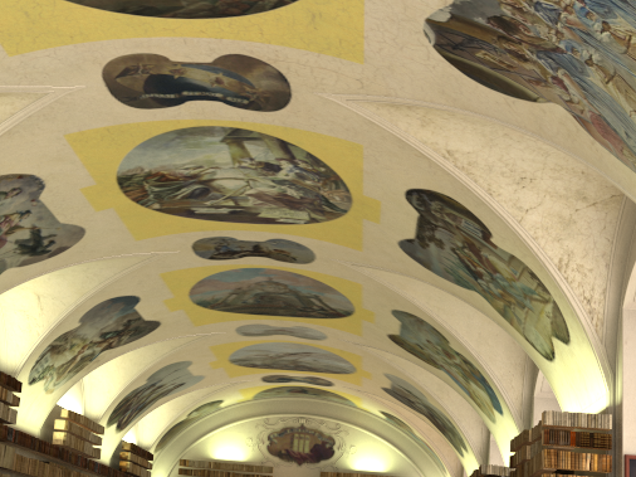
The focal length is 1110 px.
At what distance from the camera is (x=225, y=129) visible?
15.9m

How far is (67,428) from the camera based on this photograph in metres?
26.9

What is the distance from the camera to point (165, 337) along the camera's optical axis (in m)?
28.4

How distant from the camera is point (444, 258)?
1849 cm

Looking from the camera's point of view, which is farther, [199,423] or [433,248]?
[199,423]

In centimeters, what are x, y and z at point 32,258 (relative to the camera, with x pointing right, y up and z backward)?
(-511, -35, -1956)

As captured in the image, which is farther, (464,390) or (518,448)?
(464,390)

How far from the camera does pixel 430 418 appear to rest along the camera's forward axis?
33598mm

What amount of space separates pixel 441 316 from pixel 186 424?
2000 cm

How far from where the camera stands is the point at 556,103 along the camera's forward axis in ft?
37.4

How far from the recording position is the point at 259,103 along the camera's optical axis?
14881 millimetres

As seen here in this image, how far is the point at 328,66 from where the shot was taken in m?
13.3

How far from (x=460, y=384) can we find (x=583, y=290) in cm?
1106

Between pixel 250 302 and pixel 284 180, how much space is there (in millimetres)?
9042

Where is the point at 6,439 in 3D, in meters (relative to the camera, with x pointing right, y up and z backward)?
(-6.40, -4.15, -22.36)

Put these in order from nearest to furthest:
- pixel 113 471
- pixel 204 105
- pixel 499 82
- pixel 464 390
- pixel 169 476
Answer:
1. pixel 499 82
2. pixel 204 105
3. pixel 464 390
4. pixel 113 471
5. pixel 169 476

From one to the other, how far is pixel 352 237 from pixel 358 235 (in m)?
0.23

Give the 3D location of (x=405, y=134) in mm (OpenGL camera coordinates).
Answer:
(1098, 1325, -14468)

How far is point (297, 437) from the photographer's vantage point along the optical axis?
132 ft

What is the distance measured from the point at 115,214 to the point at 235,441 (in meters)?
22.6

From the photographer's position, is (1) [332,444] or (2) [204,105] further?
(1) [332,444]

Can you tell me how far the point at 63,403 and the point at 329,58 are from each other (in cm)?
1831

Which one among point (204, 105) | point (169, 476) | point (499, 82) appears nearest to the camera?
point (499, 82)
